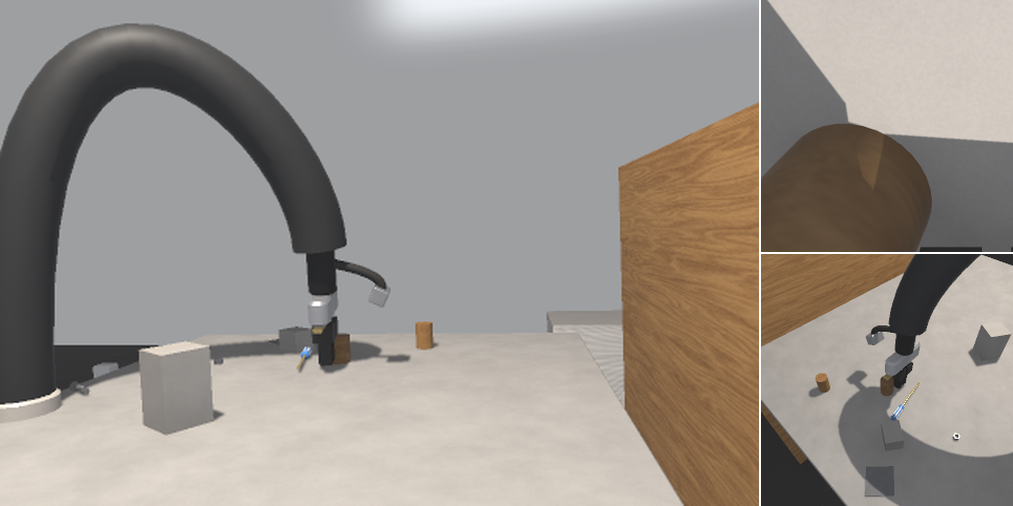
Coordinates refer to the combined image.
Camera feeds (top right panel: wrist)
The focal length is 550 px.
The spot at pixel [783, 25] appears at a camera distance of 0.108 m.
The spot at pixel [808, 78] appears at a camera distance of 0.111 m.
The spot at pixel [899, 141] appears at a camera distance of 0.111 m.
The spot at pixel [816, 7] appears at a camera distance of 0.104 m.
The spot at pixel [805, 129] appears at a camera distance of 0.117 m.
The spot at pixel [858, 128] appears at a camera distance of 0.111 m.
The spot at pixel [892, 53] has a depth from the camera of 0.104 m.
